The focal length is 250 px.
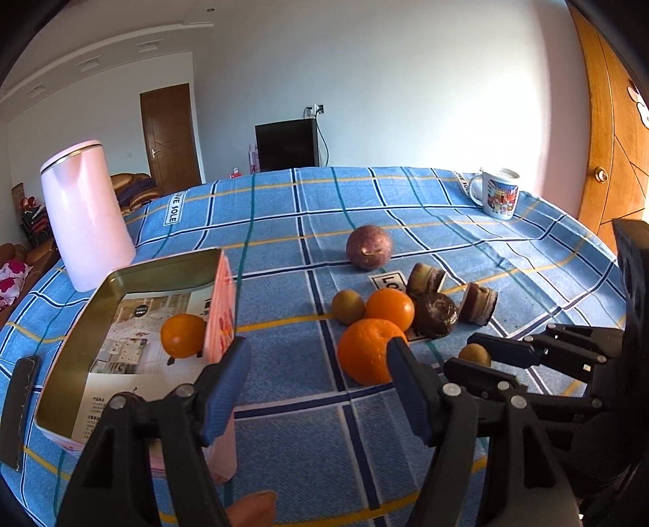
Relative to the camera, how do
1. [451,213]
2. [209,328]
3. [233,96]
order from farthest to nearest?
[233,96], [451,213], [209,328]

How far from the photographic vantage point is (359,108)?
1279 millimetres

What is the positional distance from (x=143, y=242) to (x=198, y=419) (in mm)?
427

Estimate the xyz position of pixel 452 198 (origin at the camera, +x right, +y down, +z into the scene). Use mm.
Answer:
(284, -167, 449)

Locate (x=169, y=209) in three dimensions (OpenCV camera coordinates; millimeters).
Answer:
(-282, -128, 398)

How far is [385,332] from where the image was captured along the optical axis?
149mm

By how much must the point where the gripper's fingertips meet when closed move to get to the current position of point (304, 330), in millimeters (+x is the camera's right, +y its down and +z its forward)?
(-10, 8, 66)

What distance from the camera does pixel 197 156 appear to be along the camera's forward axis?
3630 mm

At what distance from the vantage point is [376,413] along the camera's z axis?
13.4 cm

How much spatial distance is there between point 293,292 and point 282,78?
7.175ft

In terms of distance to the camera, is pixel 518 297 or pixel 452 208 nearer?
pixel 518 297

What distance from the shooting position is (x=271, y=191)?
423 mm

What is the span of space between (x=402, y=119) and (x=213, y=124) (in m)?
2.91

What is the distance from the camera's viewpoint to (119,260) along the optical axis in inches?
11.56

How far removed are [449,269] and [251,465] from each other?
27.0 cm

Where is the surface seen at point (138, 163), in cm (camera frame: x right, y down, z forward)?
(-287.2, -181.7, 289.7)

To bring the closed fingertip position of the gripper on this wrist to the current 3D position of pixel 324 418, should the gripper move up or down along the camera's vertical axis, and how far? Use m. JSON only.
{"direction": "down", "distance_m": 0.052}

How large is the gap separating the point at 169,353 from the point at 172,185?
4.44 m

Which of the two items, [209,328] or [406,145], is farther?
[406,145]

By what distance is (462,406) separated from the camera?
62 millimetres

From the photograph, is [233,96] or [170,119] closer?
[233,96]

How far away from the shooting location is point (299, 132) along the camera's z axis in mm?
1516

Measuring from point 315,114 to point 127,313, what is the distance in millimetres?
1790

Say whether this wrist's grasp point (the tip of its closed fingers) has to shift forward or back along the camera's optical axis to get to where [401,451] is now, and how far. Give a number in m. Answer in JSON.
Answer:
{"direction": "back", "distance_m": 0.021}

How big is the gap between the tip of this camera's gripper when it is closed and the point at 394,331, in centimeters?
5.3

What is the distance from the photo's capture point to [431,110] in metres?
0.97

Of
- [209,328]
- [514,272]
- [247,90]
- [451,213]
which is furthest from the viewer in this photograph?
[247,90]
